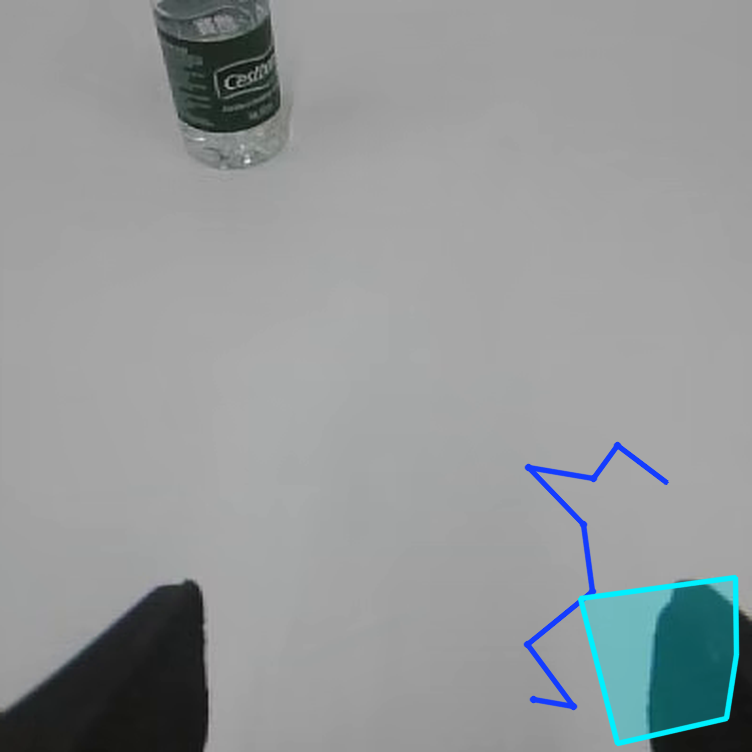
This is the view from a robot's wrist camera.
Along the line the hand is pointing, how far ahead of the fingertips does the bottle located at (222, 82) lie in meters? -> Roughly 0.42 m.
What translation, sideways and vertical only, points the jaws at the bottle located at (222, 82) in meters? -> Adjust 0.10 m to the left and 0.03 m up.
